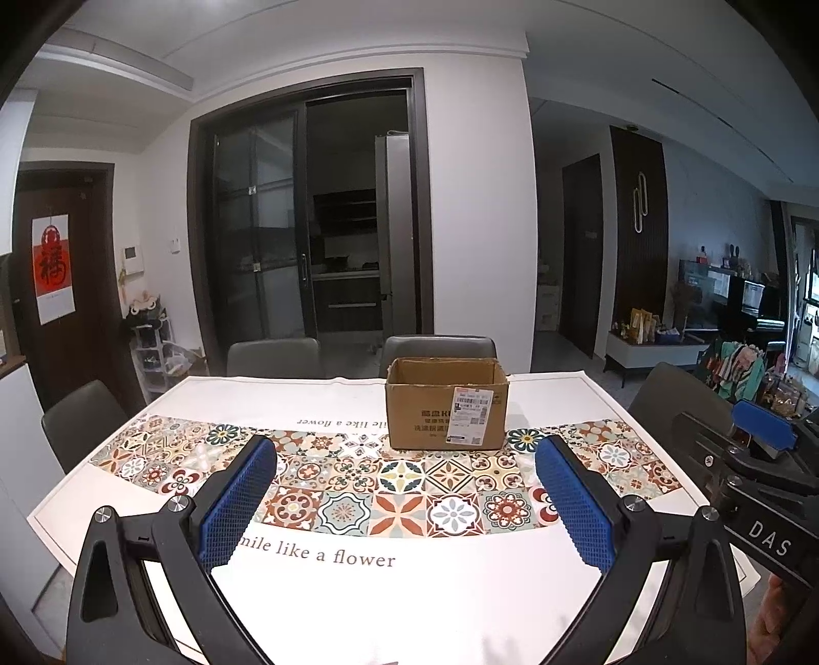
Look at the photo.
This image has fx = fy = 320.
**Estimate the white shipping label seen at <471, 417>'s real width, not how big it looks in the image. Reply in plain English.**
Around 2.9 inches, I'd say.

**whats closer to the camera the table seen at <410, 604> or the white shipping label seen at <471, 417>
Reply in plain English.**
The table, I think.

